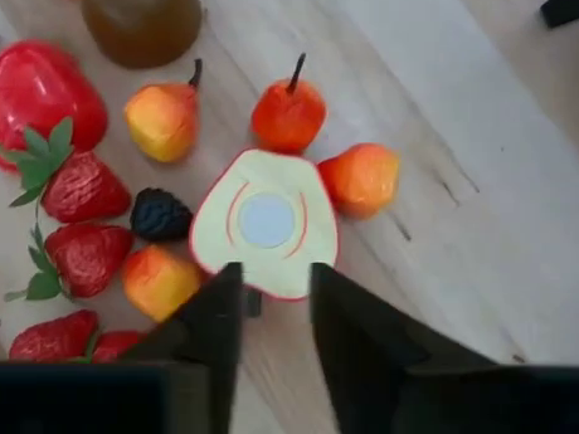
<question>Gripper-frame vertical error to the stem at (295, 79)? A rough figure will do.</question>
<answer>Shift 5cm up.</answer>
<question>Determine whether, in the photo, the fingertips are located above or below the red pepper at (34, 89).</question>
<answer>The fingertips appear below the red pepper at (34, 89) in the photo.</answer>
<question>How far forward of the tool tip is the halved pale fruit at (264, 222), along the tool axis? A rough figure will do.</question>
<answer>Around 5cm to go.</answer>
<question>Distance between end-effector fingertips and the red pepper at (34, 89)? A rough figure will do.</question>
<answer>The gap is 13cm.</answer>
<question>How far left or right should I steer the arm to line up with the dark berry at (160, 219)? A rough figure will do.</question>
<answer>I'd say 4cm left.</answer>
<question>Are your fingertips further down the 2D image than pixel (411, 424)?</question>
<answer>No.</answer>
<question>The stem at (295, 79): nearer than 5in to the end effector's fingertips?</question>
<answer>yes</answer>
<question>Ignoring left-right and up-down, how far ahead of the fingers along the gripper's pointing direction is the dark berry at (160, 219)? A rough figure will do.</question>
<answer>6cm from the fingertips.</answer>
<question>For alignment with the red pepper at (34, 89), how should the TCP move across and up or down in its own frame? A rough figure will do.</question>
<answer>Move the gripper 10cm left and 4cm up.</answer>
